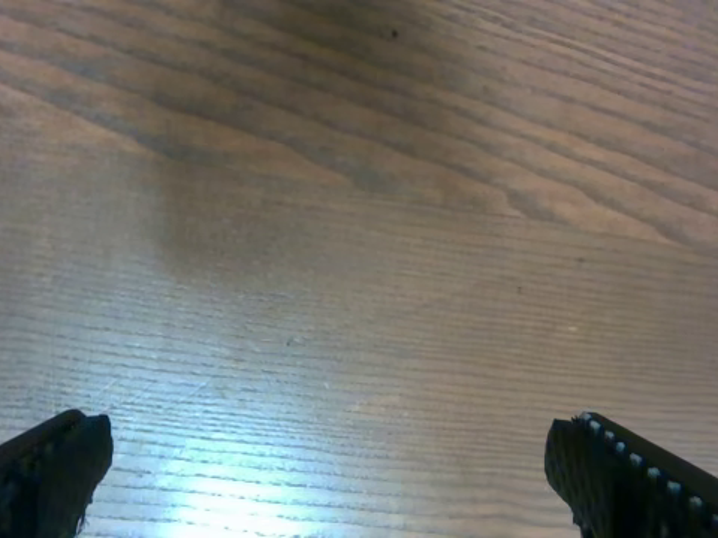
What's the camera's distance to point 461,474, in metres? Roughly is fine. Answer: Point 461,474 sits about 0.25 metres away.
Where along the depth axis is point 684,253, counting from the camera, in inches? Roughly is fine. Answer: The camera is 11 inches from point 684,253.
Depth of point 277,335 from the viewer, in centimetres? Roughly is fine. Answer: About 22 centimetres from the camera.
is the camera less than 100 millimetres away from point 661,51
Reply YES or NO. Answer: NO
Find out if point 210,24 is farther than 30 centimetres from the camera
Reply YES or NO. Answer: NO
